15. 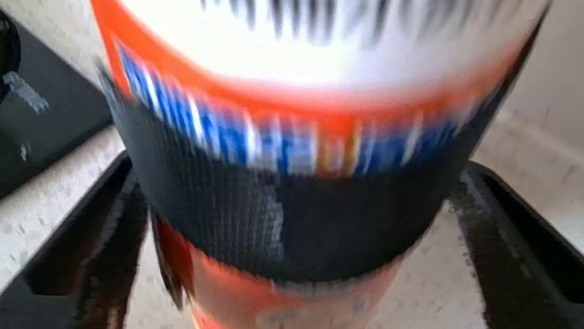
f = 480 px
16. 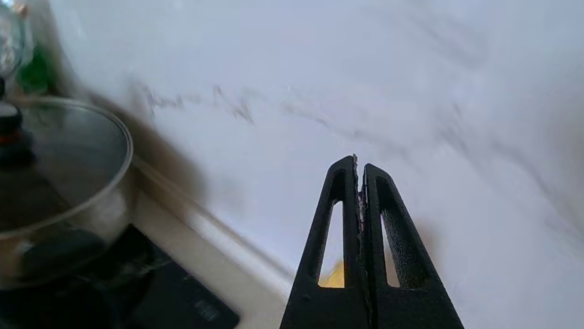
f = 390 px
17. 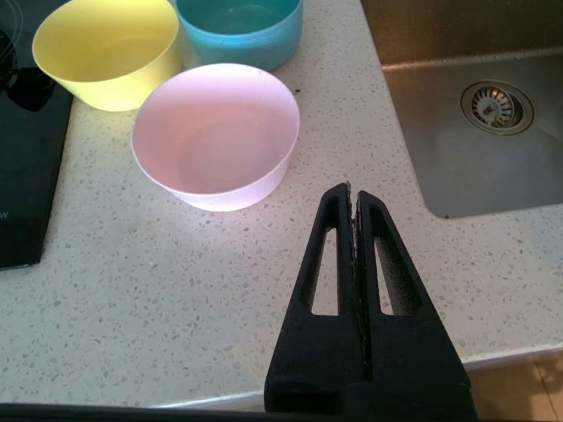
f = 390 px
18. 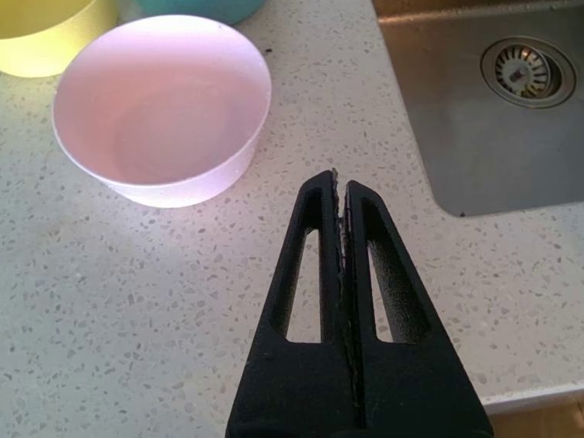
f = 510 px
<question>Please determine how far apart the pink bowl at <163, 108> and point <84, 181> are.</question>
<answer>2.5 inches</answer>
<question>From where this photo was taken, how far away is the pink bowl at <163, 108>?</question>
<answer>12.2 inches</answer>
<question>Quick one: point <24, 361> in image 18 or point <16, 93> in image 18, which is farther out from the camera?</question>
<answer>point <16, 93> in image 18</answer>
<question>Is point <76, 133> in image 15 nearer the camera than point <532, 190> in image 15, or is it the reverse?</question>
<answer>point <532, 190> in image 15</answer>
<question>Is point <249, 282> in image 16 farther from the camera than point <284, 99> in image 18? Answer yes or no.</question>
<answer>yes</answer>
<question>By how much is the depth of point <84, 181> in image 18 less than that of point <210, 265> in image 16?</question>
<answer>8.3 inches</answer>
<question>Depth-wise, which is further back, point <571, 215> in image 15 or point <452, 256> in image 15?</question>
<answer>point <452, 256> in image 15</answer>
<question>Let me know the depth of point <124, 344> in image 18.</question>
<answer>10.2 inches</answer>
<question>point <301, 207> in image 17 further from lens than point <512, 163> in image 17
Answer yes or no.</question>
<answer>no</answer>
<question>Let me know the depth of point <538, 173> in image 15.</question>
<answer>6.1 inches</answer>
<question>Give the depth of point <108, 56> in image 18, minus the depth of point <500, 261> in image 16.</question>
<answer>1.7 inches</answer>
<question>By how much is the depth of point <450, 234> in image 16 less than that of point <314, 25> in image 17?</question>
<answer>4.1 inches</answer>
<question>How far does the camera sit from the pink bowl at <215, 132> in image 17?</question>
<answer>12.5 inches</answer>
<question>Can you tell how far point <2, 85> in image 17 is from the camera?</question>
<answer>15.0 inches</answer>
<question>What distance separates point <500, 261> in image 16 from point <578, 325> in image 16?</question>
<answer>2.8 inches</answer>
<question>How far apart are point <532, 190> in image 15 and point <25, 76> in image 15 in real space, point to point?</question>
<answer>8.6 inches</answer>
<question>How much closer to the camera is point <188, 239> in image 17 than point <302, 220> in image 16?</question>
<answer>3.5 inches</answer>
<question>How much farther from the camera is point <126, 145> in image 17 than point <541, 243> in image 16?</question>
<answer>4.3 inches</answer>
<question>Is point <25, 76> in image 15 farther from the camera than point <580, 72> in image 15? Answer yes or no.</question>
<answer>yes</answer>
